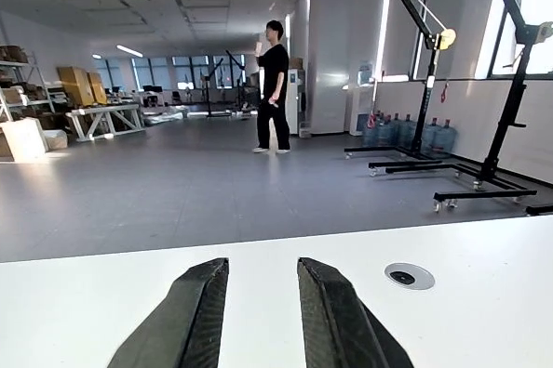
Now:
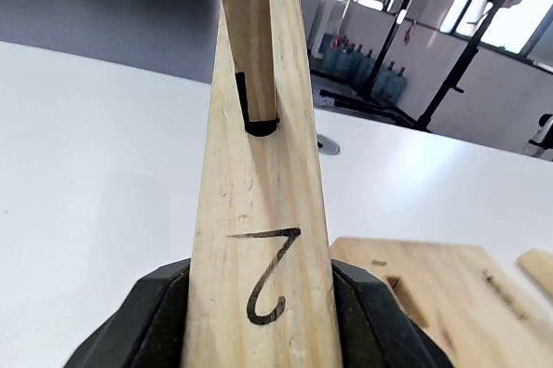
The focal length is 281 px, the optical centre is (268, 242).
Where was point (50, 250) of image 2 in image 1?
out of view
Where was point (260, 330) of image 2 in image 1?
out of view
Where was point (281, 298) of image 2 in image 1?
out of view
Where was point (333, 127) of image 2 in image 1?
[417, 241]
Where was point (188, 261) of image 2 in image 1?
out of view
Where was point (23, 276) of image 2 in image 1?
out of view
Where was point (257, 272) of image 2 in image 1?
out of view
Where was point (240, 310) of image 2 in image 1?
out of view
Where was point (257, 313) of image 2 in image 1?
out of view
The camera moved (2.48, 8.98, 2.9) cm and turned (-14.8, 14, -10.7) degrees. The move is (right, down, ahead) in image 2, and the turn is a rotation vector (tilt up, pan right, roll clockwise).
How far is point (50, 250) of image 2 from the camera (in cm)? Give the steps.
Match in image 1: out of view, so can't triangulate
Depth ≈ 15.8 cm
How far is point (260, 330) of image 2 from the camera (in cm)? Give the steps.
Match in image 1: out of view, so can't triangulate
Depth ≈ 7.3 cm
